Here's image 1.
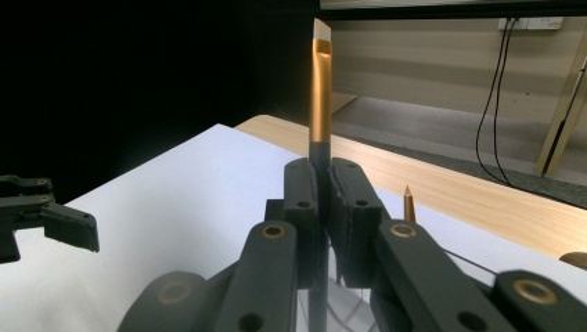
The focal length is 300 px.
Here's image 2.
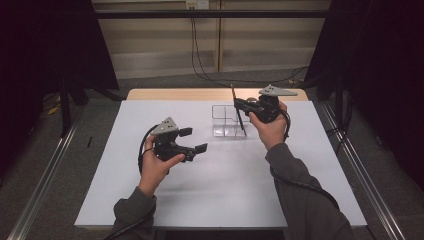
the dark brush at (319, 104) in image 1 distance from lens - 8.7 centimeters
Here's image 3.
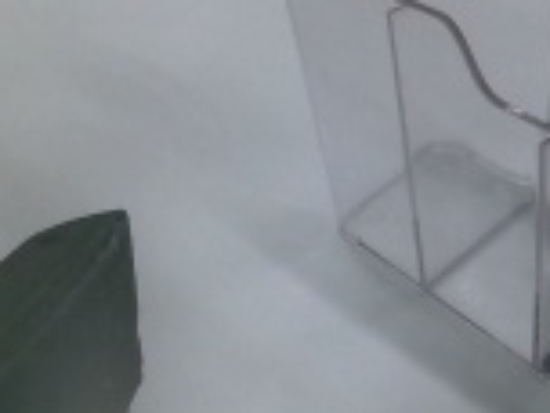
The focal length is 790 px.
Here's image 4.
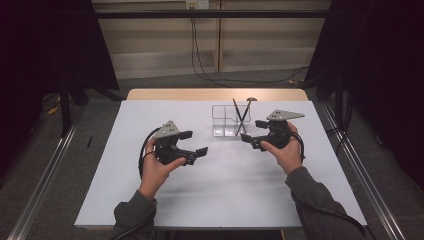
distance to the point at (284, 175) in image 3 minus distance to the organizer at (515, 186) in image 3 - 12.0 centimeters
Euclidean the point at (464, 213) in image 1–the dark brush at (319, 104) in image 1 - 31.3 centimeters
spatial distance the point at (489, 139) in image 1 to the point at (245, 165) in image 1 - 148.6 centimeters
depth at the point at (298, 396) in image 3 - 21.6 centimeters
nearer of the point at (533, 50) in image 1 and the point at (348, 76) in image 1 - the point at (533, 50) in image 1
